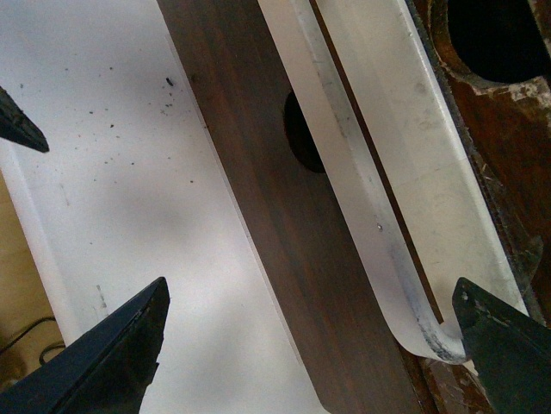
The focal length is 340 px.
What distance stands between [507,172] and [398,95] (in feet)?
0.124

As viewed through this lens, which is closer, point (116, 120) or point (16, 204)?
point (16, 204)

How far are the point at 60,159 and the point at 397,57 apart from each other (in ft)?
0.673

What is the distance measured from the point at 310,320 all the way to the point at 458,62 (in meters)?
0.167

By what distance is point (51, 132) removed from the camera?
214mm

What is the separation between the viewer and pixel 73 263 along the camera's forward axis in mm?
205

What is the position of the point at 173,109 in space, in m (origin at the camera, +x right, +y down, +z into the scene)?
(-0.076, -0.075, 0.253)

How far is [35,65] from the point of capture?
0.218m

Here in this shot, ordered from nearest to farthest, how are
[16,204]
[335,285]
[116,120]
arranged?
1. [335,285]
2. [16,204]
3. [116,120]

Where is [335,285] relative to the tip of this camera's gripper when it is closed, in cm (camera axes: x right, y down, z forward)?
(2.3, 1.6, 7.8)

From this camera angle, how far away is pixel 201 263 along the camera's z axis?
0.783ft

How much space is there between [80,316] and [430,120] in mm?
209

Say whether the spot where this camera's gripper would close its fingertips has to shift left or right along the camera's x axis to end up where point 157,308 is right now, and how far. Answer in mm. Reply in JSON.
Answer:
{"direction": "left", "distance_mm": 39}

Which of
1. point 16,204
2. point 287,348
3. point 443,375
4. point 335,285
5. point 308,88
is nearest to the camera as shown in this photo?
point 308,88

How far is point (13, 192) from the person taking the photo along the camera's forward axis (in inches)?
7.89

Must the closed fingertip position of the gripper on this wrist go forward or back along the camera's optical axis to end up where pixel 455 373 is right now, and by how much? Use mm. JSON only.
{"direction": "forward", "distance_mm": 32}

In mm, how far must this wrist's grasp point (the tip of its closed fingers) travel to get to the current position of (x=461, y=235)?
52

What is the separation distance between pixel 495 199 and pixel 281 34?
79mm

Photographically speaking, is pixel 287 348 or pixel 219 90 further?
pixel 287 348

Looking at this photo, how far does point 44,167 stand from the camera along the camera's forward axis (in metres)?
0.208

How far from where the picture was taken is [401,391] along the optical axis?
0.158 m

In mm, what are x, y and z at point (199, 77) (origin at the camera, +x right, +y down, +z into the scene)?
(-54, -94, 239)

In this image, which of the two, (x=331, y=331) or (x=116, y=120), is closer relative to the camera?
(x=331, y=331)

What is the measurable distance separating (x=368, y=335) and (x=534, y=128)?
11.6cm

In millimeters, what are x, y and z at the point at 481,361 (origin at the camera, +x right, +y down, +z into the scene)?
(54, 39, 89)

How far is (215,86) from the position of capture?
0.221 meters

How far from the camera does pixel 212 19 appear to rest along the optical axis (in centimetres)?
19.7
